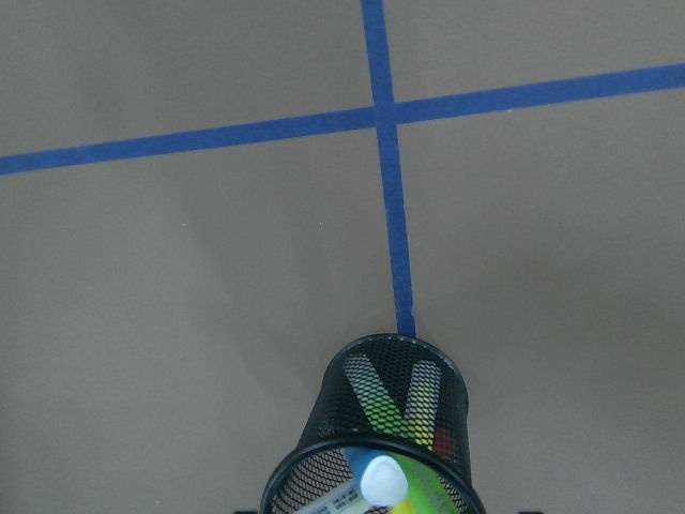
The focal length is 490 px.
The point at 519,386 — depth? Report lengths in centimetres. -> 26.9 centimetres or so.
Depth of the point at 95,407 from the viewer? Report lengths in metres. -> Maybe 0.326 metres.
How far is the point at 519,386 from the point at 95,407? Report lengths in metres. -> Close to 0.267 metres.
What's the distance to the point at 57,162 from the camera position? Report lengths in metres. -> It's 0.280 metres away.
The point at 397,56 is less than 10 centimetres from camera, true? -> no
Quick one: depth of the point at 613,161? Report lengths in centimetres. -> It's roughly 22.9 centimetres from the lens.
